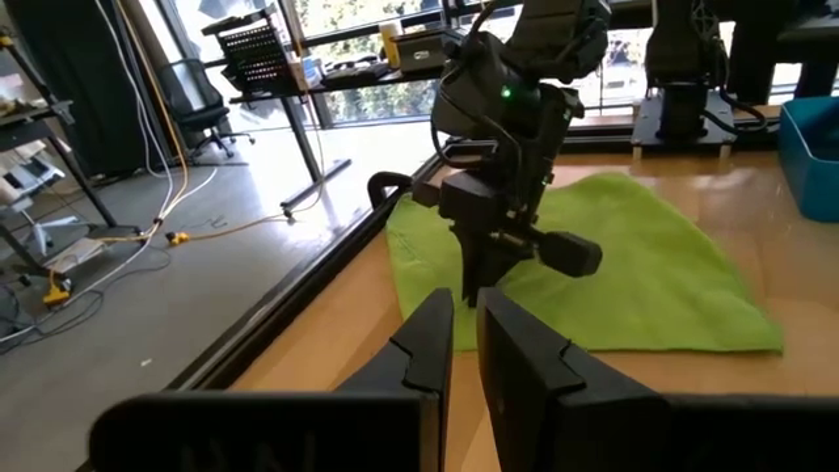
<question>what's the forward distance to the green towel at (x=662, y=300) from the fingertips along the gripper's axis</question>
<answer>The green towel at (x=662, y=300): 23.6 centimetres.</answer>
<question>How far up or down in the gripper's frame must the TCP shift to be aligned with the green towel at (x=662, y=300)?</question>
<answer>Shift 12.2 centimetres down.</answer>
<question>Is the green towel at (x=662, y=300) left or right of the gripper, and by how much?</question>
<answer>About 20.0 centimetres right, I think.</answer>
